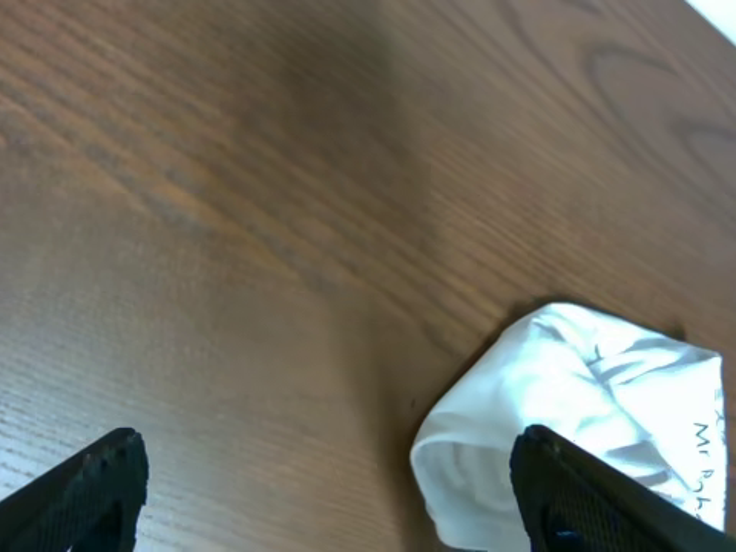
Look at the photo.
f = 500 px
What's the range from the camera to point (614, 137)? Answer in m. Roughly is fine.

0.39 m

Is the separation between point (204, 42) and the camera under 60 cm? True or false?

true

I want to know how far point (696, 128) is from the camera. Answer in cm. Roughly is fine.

43 cm

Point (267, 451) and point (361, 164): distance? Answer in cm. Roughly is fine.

17 cm

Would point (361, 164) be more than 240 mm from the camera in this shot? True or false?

true

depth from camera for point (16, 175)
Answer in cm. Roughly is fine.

22 cm

